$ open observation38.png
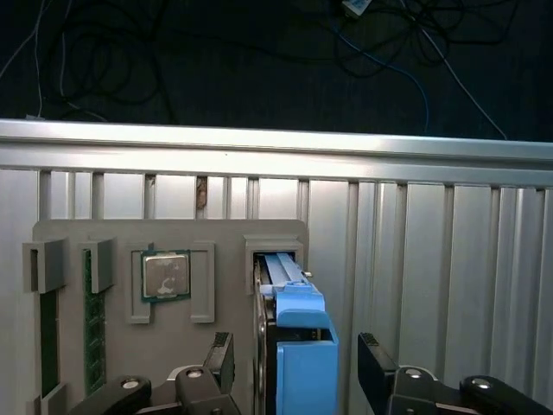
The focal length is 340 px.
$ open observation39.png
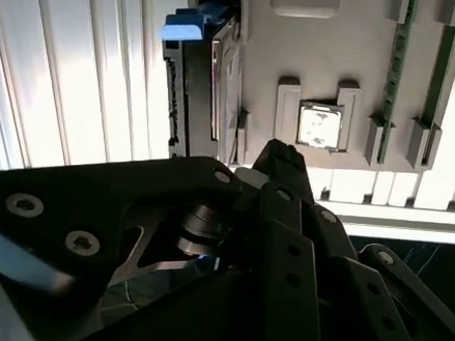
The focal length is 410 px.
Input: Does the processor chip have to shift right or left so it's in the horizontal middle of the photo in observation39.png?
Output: left
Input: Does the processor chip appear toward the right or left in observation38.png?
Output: left
